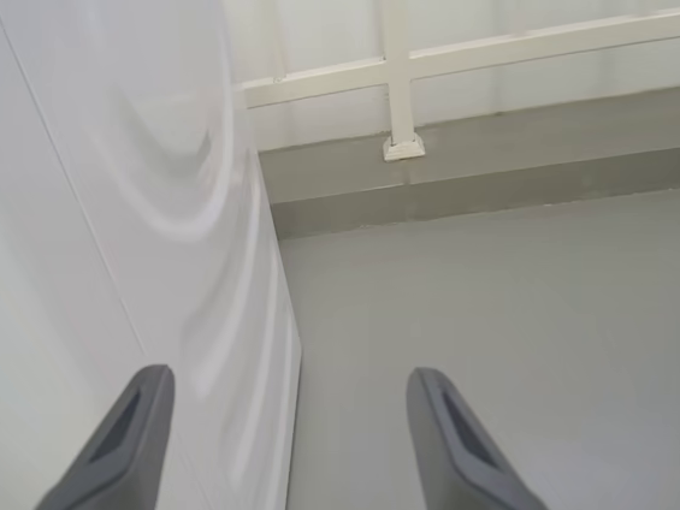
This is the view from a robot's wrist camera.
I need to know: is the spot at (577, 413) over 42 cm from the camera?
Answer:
yep
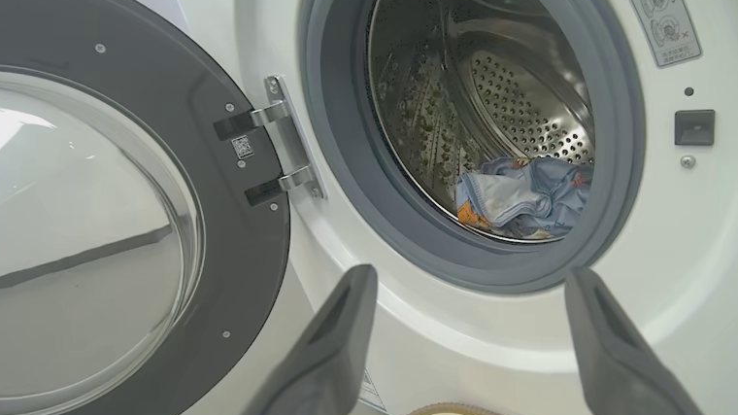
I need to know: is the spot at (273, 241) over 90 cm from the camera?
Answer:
nope
